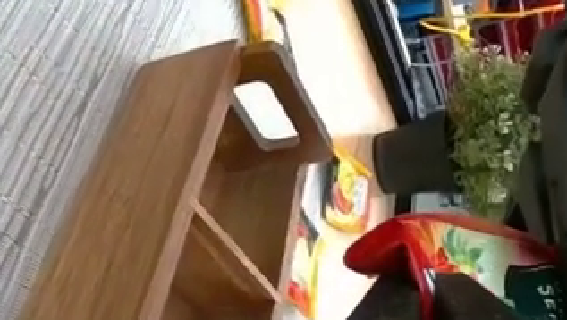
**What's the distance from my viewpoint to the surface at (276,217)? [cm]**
Around 26.3 cm

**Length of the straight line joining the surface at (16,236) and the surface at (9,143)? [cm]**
Around 3.0 cm

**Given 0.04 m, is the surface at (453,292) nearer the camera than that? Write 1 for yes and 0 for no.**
0

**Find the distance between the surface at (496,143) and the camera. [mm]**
Around 485 mm

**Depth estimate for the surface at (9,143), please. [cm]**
Around 19.9 cm

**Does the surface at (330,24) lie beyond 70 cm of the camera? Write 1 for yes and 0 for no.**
0

